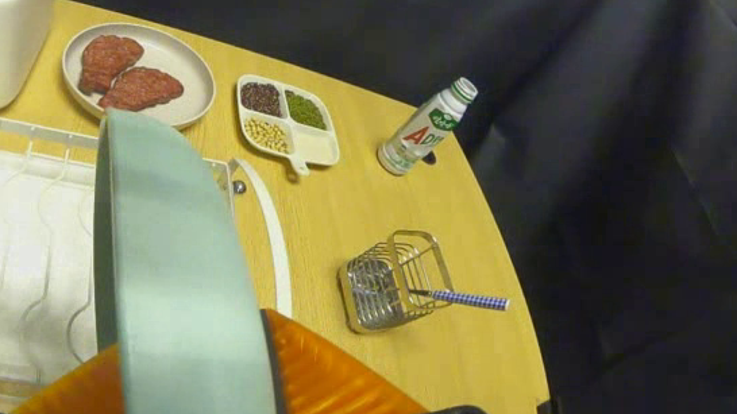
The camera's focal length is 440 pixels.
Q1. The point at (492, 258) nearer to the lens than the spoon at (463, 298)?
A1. Nope.

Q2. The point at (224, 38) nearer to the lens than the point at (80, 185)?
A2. Nope.

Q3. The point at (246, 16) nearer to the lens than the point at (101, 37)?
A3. Nope.

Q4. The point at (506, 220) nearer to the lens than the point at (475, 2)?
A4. Nope.

